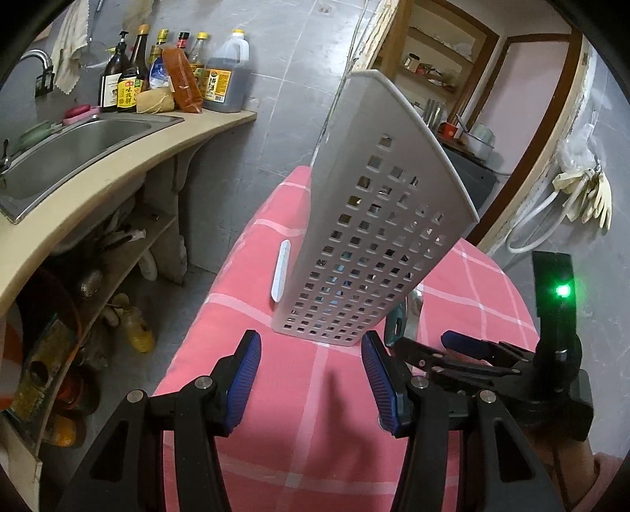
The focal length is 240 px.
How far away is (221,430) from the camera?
63mm

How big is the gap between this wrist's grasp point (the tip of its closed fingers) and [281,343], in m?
0.04

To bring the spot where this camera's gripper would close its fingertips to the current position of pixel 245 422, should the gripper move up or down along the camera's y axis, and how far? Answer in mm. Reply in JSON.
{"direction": "down", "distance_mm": 53}

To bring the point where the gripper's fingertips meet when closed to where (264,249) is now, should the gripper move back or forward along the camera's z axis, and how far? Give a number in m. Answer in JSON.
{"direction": "forward", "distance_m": 0.091}

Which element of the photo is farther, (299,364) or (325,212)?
(299,364)

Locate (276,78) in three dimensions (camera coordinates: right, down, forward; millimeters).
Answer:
(-95, -537, 502)

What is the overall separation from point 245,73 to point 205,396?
0.69 m

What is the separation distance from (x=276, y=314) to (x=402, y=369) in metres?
0.10

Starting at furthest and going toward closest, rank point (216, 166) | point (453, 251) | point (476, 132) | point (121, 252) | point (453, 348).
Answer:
point (476, 132)
point (216, 166)
point (121, 252)
point (453, 251)
point (453, 348)

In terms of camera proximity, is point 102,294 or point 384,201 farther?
point 102,294

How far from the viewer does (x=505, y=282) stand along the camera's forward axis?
1.054 feet

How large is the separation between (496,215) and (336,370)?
93.8 cm

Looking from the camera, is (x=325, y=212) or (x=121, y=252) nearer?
(x=325, y=212)

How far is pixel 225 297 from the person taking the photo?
0.573ft

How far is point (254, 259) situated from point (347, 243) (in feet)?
0.39

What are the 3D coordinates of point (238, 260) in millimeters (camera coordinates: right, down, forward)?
(-63, -12, 205)

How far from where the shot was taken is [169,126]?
359 millimetres

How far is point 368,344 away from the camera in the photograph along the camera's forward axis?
10.8 cm

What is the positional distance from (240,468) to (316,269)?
0.398 feet

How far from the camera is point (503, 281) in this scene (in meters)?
0.32

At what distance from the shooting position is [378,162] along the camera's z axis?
81mm

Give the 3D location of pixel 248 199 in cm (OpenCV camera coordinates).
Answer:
(-21.6, -25.6, 78.8)

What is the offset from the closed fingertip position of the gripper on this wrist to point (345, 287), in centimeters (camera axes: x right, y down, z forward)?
(1.9, -2.7, 0.3)

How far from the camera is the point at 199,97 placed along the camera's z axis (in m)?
0.43

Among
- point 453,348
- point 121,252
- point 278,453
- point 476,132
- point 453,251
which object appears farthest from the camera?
point 476,132

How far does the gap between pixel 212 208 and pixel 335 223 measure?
84.3 cm

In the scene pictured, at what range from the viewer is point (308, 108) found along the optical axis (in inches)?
22.01
